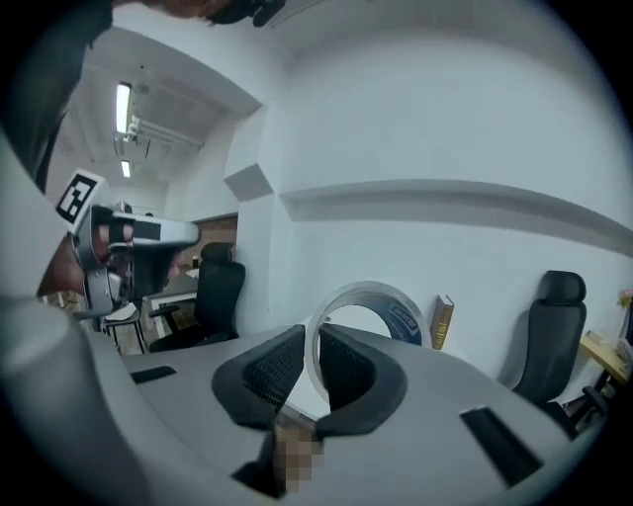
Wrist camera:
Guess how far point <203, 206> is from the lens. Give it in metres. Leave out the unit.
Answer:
1.580
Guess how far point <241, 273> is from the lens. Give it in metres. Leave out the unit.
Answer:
0.956
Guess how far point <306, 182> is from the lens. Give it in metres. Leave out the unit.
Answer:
0.802
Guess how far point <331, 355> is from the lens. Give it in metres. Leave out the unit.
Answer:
0.085
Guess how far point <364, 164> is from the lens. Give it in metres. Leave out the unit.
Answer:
0.641
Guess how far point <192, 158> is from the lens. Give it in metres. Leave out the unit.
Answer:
2.089
